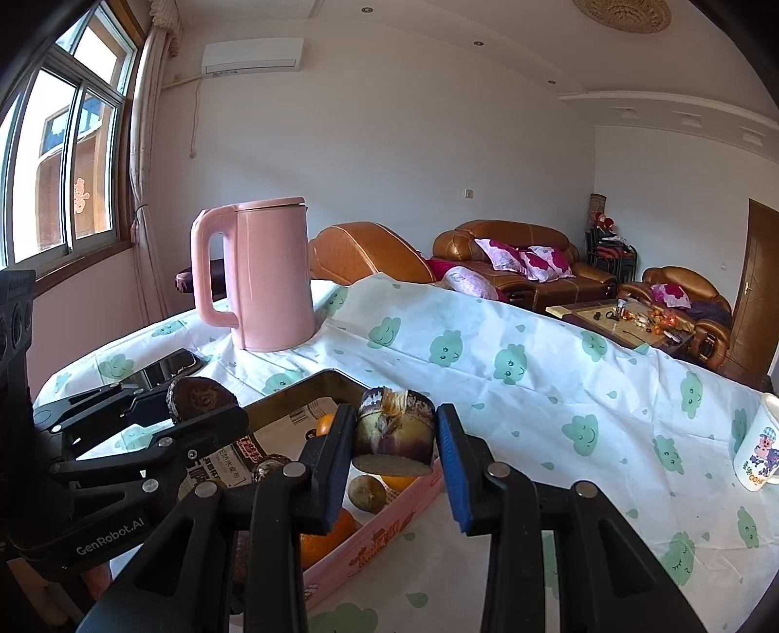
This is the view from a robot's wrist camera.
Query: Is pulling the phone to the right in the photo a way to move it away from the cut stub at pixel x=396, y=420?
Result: no
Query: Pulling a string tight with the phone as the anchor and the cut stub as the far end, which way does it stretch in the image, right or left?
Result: right
